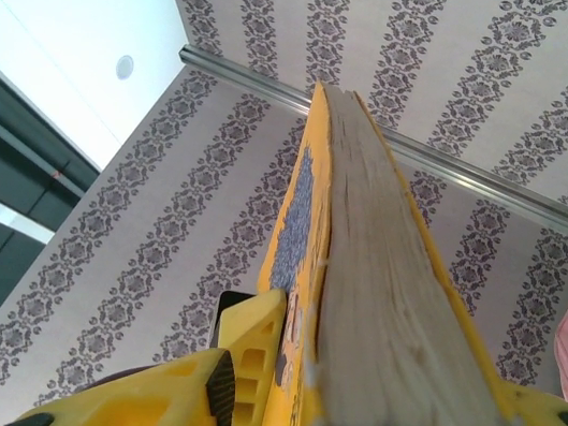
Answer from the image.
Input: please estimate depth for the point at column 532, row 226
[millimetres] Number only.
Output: 801
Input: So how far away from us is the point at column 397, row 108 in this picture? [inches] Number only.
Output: 30.8
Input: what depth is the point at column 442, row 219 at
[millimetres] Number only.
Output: 814
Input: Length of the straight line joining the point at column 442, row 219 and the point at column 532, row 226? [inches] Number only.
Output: 6.9
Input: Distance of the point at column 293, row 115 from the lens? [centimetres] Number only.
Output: 89.9
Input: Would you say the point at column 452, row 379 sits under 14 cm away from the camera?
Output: Yes.
